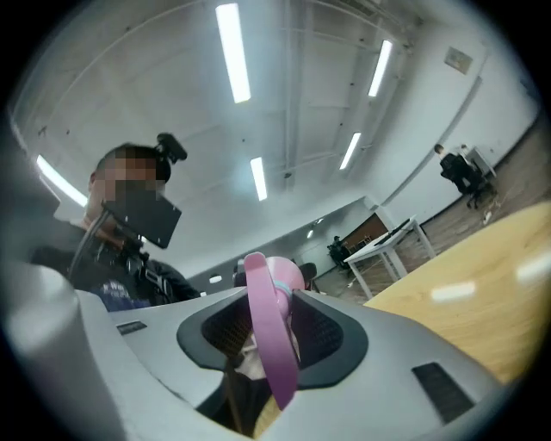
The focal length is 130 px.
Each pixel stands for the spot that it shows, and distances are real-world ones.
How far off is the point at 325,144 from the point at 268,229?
3.735 m

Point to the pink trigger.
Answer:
[268,337]

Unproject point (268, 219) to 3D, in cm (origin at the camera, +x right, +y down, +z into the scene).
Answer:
(-28.2, -5.7, 527.2)

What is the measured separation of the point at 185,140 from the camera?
2.399 meters

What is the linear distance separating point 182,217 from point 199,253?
1.617 metres

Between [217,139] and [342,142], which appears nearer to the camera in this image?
[217,139]

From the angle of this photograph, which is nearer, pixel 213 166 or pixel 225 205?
pixel 213 166

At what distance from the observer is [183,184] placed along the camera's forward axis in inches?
128.67

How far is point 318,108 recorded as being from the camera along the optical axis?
9.064 ft

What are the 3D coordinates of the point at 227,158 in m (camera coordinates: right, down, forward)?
(-1.305, -1.725, 3.269)

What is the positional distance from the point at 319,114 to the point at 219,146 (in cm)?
287.1

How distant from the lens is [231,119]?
2.452 m

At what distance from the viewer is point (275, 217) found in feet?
17.371

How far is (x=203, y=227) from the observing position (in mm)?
4776

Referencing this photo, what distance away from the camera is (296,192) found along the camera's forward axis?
18.045 ft

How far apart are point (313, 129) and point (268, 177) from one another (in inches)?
82.52

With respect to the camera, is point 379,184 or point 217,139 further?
point 379,184

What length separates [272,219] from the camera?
5.274m
